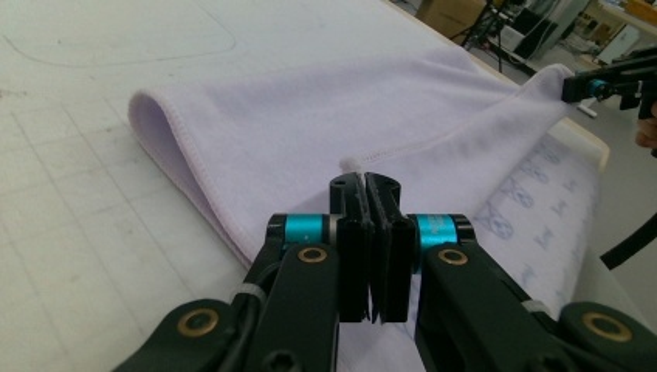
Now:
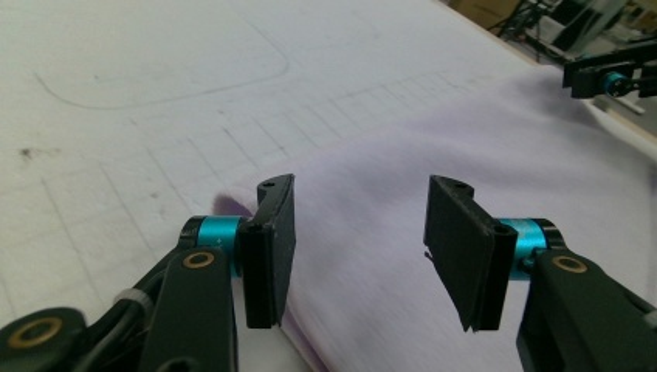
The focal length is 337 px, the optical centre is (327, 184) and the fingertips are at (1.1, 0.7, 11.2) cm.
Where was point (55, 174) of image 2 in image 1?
[22, 109]
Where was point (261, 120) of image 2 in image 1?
[207, 82]
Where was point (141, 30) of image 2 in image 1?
[102, 8]
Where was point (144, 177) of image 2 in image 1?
[101, 117]
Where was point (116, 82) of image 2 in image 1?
[78, 47]
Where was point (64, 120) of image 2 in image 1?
[30, 71]
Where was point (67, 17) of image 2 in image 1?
out of view
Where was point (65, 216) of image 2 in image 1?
[31, 138]
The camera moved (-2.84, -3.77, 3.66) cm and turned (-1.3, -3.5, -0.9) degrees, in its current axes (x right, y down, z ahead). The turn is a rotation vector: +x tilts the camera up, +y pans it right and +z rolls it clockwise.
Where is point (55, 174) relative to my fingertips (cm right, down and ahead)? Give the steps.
Same point in image 1: (22, 109)
Lens distortion: small
With the camera's turn undone = (22, 109) rotated by (1.3, 3.5, 0.9) degrees = (57, 101)
Parallax in y = 101 - 174 = -73 px
Pixels from centre = 101 - 184 = -83 px
Depth = (focal length * move down - pixels from centre * move ahead) / parallax = (337 * (-3.77) - (-83) * 3.66) / (-73) = (-1270.49 - (-303.78)) / (-73) = -966.71 / (-73) = 13.2 cm
Right of the camera = (x - centre x) * depth / focal length = (55 - 327) * 13.2 / 337 = -10.7 cm
Down from the camera = (y - centre y) * depth / focal length = (174 - 184) * 13.2 / 337 = -0.4 cm
Offset = (right, down, depth) - fingertips = (-10.7, -0.4, 13.2) - (1.1, 0.7, 11.2) = (-11.8, -1.1, 2.0) cm
Is that point where the fingertips would close? no
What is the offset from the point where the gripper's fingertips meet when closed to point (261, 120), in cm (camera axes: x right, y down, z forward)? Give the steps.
Same point in image 1: (207, 82)
Lens distortion: small
With the camera's turn undone = (207, 82) rotated by (1.3, 3.5, 0.9) degrees = (231, 74)
Parallax in y = 74 - 120 = -46 px
Pixels from centre = 74 - 184 = -110 px
Depth = (focal length * move down - pixels from centre * move ahead) / parallax = (337 * (-3.77) - (-110) * 3.66) / (-46) = (-1270.49 - (-402.6)) / (-46) = -867.89 / (-46) = 18.9 cm
Right of the camera = (x - centre x) * depth / focal length = (261 - 327) * 18.9 / 337 = -3.7 cm
Down from the camera = (y - centre y) * depth / focal length = (120 - 184) * 18.9 / 337 = -3.6 cm
Offset = (right, down, depth) - fingertips = (-3.7, -3.6, 18.9) - (1.1, 0.7, 11.2) = (-4.8, -4.3, 7.7) cm
Is that point where the fingertips would close? no
